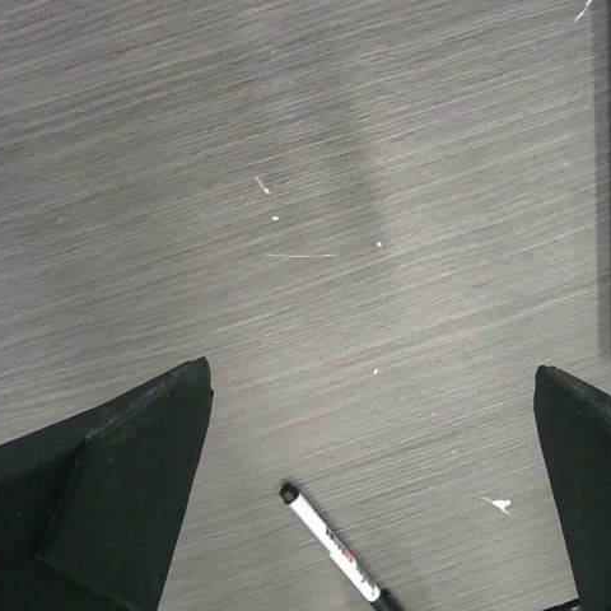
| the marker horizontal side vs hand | Left |
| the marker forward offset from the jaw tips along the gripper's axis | 0.012 metres |
